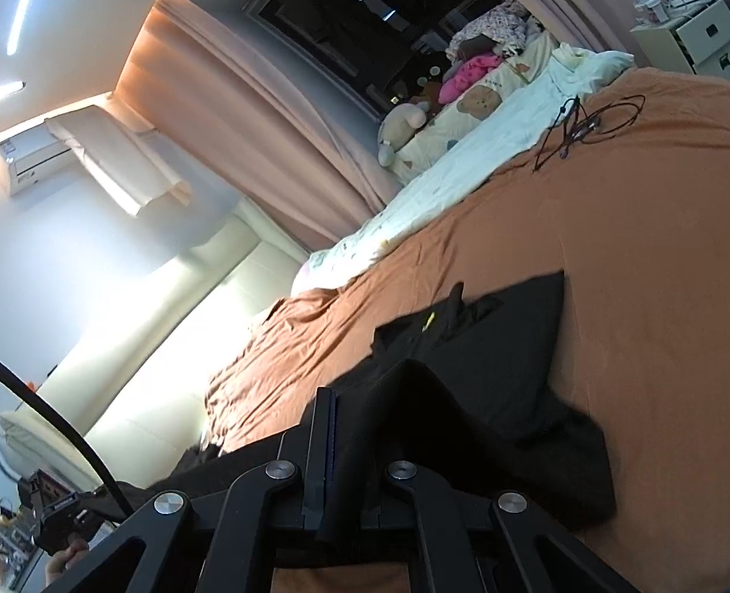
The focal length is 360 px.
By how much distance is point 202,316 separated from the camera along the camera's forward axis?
1.439 meters

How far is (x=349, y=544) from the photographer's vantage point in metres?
0.063

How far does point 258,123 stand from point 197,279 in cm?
80.0

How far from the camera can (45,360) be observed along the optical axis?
3.346 ft

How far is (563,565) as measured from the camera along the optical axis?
0.164 ft

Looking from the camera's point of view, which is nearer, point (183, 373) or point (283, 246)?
point (183, 373)

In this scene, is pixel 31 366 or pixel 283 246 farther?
pixel 283 246

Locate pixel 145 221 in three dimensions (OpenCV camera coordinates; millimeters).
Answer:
(-1066, -378, 1554)

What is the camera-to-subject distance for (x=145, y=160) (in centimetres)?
150.2

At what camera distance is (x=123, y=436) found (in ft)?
3.103

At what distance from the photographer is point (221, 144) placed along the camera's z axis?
172.9cm

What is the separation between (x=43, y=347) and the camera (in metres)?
1.029

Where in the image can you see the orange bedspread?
(664,291)

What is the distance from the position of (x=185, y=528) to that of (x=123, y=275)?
1.671m

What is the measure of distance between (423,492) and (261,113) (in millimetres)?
1796

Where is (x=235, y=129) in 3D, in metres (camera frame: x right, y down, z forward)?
(-0.635, -0.846, 1.645)

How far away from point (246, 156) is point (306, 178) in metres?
0.354
